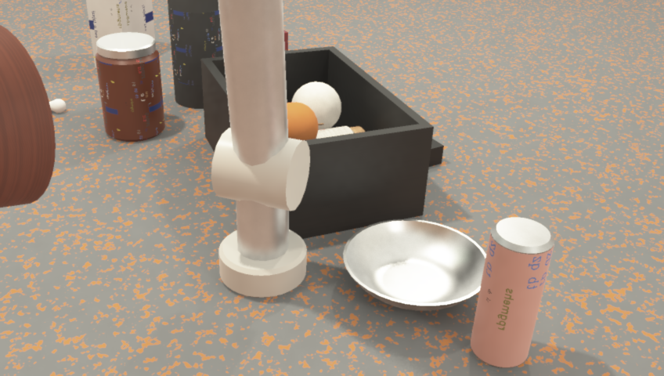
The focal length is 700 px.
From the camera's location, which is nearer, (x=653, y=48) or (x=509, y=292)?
(x=509, y=292)

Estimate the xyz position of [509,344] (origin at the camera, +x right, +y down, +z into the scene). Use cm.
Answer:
(15.7, 13.8, 61.4)

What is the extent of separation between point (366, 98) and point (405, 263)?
0.266 meters

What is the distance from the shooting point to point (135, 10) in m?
1.220

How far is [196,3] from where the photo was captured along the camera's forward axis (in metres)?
1.031

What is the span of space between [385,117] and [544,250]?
36.1 centimetres

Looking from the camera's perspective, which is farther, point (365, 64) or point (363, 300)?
point (365, 64)

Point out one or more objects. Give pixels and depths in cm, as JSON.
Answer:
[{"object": "ball", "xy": [320, 103], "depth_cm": 89.7}, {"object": "bowl", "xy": [415, 264], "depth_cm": 76.2}, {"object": "jar", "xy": [130, 86], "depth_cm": 95.6}, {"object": "can", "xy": [510, 291], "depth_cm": 58.7}]

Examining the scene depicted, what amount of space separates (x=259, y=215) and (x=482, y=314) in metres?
0.229

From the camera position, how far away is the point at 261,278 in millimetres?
690

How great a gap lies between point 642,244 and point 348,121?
1.377ft

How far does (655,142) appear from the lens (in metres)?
1.071

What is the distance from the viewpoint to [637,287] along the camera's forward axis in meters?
0.747

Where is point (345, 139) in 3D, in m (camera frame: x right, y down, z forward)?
(0.015, -0.053, 0.761)

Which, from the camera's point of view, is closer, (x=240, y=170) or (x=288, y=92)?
(x=240, y=170)

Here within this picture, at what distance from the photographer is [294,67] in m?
1.017

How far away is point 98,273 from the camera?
0.731 metres

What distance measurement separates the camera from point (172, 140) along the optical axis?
3.318 feet
